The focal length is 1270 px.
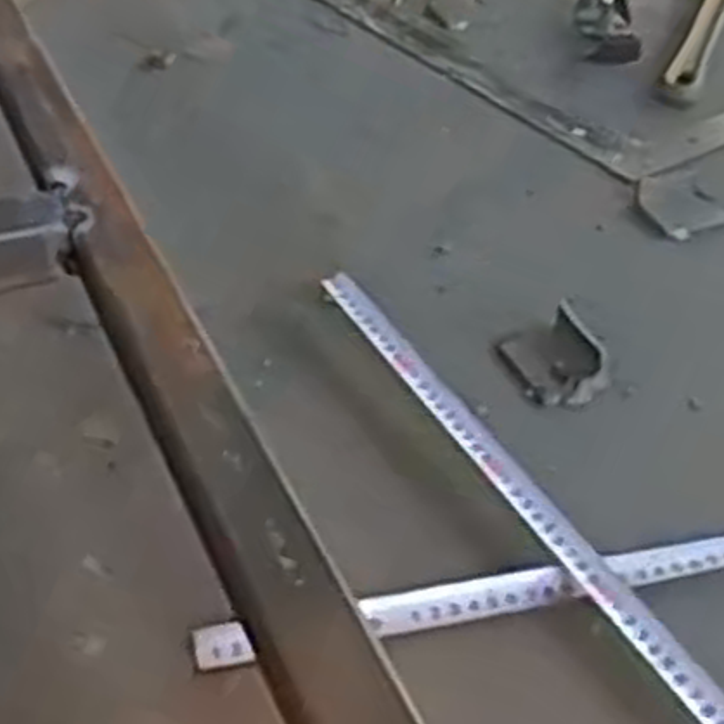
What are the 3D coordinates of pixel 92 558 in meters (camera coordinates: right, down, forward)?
(-0.139, 0.102, 0.660)

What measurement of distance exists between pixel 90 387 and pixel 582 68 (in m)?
0.576

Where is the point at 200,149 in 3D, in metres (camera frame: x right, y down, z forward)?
(-0.131, -0.172, 1.043)

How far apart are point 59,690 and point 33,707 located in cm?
1.4

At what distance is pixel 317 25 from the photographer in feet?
3.950

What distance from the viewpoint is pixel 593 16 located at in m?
1.167

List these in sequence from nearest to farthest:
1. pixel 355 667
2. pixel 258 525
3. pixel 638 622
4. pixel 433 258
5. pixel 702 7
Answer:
pixel 355 667
pixel 258 525
pixel 638 622
pixel 433 258
pixel 702 7

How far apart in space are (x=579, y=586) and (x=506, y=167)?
0.441 meters

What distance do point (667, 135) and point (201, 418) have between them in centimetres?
58.5

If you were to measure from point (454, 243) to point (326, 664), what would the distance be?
47.1 cm

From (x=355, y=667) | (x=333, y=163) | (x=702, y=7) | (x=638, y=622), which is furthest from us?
(x=702, y=7)

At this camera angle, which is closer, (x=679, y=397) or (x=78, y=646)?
(x=78, y=646)

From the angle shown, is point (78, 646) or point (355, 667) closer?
point (355, 667)

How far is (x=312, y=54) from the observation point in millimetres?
1161

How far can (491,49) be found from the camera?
1.171 m

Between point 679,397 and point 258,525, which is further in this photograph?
point 679,397

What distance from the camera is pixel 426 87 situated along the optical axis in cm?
110.8

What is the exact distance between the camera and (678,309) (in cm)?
84.3

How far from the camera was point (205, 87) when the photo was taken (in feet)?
3.707

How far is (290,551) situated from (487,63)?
714 millimetres

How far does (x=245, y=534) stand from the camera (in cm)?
54.5

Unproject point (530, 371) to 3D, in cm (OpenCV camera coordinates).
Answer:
(10.4, 0.6, 78.0)

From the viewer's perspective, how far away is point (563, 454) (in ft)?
2.430
